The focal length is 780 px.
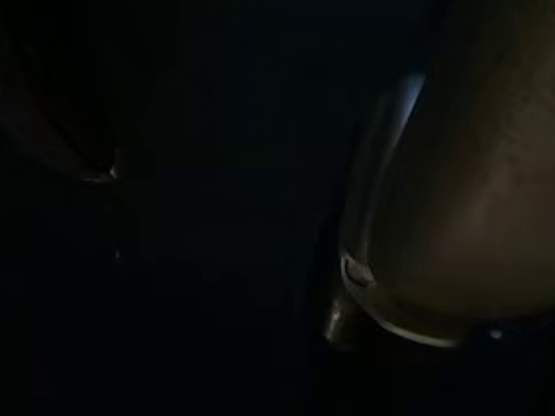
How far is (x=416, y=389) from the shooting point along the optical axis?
638 mm

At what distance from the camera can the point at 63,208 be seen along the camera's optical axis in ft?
2.104

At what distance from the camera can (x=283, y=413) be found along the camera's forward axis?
62.8 cm

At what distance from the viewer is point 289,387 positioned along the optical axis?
63.1cm

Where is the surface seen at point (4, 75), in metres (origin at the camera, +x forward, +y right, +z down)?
(0.082, -0.029, -0.014)

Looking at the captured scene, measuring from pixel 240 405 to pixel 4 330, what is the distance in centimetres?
20.2

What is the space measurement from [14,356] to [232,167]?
0.237 meters

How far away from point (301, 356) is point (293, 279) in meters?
0.064

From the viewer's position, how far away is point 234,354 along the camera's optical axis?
633mm

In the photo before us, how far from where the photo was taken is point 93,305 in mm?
630

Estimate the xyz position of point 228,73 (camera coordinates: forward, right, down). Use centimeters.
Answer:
(67.3, -4.3, -11.5)

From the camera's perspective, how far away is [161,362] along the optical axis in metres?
0.627

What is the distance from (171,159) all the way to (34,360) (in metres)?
0.200

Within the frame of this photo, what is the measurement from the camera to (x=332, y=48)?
681 millimetres

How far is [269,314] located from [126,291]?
0.120 metres

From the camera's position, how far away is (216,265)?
641mm

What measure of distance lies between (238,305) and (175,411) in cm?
10.1

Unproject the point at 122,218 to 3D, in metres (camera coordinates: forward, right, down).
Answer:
(0.645, -0.130, 0.010)
